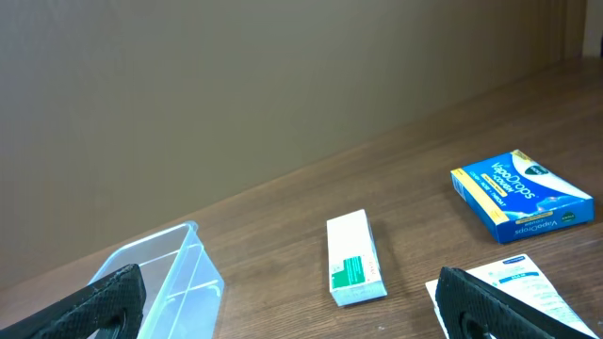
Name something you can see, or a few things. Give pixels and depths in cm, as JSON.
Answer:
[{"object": "white-and-green box", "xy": [355, 258], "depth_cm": 32.1}, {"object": "blue box", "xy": [520, 192], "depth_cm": 30.5}, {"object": "white box", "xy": [523, 282], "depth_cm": 21.5}]

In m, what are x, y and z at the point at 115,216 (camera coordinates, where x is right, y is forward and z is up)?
(-0.400, 0.662, -0.104)

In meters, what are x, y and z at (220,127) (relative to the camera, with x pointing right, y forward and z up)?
(-0.153, 0.594, 0.079)

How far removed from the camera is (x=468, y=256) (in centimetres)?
29.7

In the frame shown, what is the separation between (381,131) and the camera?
620mm

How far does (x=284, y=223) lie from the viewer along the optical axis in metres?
0.48

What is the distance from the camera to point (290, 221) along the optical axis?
18.91 inches

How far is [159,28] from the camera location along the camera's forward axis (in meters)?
0.51

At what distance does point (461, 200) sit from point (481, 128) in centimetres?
19.0

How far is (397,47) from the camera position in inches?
21.78

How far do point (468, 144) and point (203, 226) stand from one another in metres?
0.48

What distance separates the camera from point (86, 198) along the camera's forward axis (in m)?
0.64

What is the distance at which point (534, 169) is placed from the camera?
0.33m

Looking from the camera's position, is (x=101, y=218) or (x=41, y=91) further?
(x=101, y=218)

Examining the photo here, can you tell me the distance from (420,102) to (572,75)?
248 mm

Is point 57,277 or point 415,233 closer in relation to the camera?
point 415,233

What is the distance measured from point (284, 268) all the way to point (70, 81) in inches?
19.83

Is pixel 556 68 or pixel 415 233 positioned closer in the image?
pixel 415 233
